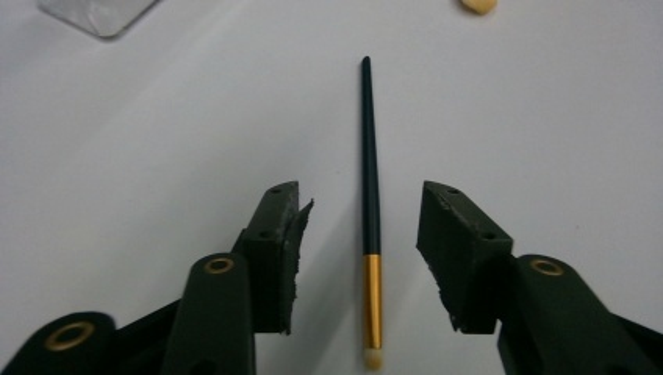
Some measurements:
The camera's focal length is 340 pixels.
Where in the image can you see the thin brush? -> (371, 227)
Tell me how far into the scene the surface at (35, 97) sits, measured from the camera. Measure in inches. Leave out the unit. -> 6.7
